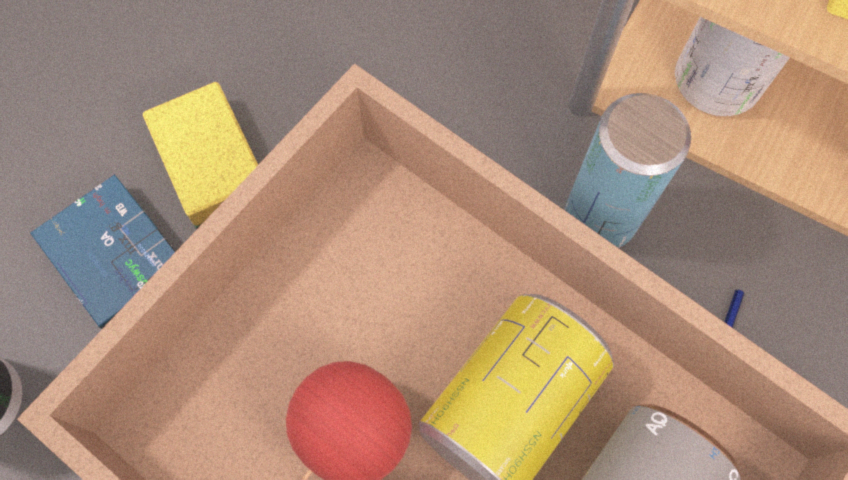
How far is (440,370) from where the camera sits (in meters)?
0.570

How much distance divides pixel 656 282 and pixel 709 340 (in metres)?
0.046

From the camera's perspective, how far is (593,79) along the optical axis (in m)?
0.592

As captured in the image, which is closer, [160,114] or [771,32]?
[771,32]

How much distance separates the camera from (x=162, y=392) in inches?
22.22

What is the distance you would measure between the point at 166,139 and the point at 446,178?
0.200 metres

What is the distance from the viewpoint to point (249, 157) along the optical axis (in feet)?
1.955

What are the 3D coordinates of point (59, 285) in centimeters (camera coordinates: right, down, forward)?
(-25.4, 3.2, 59.3)

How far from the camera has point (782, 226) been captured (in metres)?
0.611

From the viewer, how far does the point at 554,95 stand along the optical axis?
0.648 meters

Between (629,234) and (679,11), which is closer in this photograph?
(629,234)

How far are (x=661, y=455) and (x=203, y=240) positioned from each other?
0.982ft

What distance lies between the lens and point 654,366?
57.2 cm

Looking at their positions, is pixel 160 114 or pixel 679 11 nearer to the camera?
pixel 160 114

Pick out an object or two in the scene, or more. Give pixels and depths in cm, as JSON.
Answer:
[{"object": "can", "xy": [518, 392], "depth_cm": 49.1}]

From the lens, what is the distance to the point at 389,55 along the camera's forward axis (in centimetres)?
66.0

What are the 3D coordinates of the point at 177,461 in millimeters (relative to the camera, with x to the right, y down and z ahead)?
(-159, 143, 549)

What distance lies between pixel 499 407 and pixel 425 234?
0.521 feet
